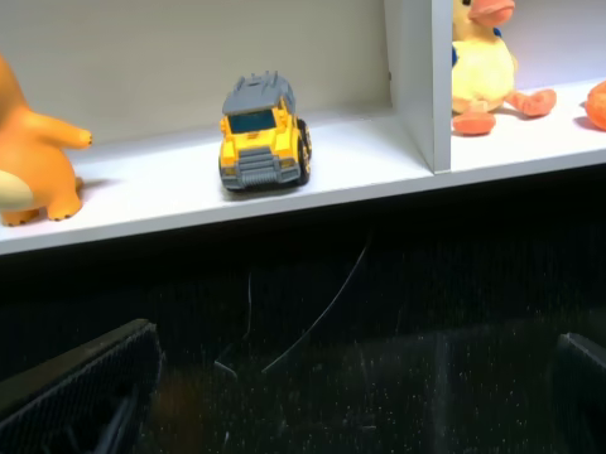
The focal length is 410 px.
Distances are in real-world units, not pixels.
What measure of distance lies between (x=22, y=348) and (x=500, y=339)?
0.381 metres

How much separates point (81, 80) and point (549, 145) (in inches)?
18.04

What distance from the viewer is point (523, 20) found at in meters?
0.375

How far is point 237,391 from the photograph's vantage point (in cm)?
27.8

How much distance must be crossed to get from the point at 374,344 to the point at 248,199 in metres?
0.140

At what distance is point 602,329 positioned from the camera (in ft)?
0.846

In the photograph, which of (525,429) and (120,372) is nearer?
(120,372)

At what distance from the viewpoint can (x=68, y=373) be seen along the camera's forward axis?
0.075 m

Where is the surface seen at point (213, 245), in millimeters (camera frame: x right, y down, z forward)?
(-92, 19, 439)

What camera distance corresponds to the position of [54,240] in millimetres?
325

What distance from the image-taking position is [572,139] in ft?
0.959

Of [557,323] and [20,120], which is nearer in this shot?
[557,323]

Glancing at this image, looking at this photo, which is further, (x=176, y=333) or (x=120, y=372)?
(x=176, y=333)

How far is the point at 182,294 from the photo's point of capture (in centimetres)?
37.9

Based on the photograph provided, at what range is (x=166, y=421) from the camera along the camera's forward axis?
26.9cm

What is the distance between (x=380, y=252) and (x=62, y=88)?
0.381 meters

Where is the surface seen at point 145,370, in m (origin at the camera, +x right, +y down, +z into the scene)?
(-0.036, 0.033, 0.097)

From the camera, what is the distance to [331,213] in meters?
0.446

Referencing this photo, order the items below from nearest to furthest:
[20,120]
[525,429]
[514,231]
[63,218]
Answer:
[525,429] → [20,120] → [63,218] → [514,231]

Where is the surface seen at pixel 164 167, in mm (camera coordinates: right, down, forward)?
(-128, -56, 392)

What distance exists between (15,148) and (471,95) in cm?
35.4

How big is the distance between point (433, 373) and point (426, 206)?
206 mm

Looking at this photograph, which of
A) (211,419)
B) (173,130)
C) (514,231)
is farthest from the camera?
(173,130)
